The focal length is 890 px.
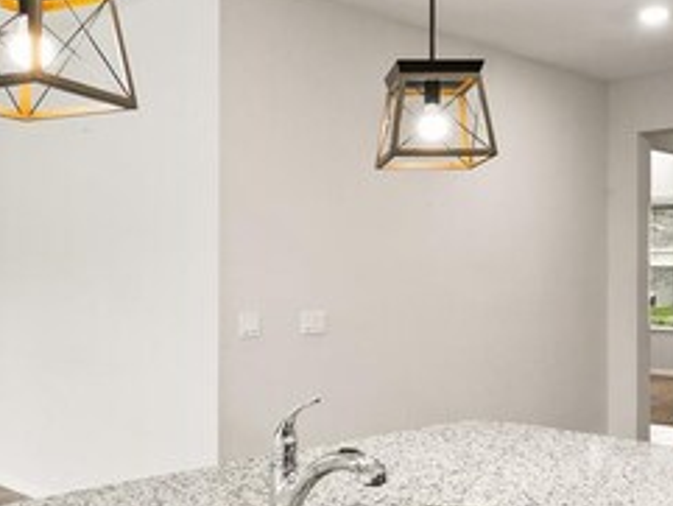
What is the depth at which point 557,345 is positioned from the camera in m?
6.25

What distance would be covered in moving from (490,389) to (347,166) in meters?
1.83

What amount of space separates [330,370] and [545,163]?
2446 mm

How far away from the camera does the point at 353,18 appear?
4.89 m

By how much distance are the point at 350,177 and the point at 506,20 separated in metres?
1.34

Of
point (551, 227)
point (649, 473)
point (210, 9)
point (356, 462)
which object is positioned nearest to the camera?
point (356, 462)

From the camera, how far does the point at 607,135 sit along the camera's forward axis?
6.81m

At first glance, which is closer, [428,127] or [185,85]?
[428,127]

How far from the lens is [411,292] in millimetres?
5157

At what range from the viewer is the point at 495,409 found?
5711mm

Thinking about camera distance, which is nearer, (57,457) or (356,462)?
(356,462)

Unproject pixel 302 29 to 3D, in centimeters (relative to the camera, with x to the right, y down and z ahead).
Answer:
(-18, -112, 461)

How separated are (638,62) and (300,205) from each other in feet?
9.77

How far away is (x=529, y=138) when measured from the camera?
6088 millimetres

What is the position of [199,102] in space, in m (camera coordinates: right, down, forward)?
(-0.67, -0.72, 4.32)

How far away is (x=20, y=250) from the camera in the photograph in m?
5.74

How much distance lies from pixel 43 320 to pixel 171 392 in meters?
1.54

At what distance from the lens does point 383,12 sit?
196 inches

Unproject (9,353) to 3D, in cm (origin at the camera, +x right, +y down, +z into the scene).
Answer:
(-222, 69, 585)

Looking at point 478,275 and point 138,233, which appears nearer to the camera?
point 138,233

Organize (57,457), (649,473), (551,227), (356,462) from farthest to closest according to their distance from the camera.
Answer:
(551,227) → (57,457) → (649,473) → (356,462)

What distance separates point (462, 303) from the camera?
5505 millimetres

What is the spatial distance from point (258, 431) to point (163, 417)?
53 centimetres
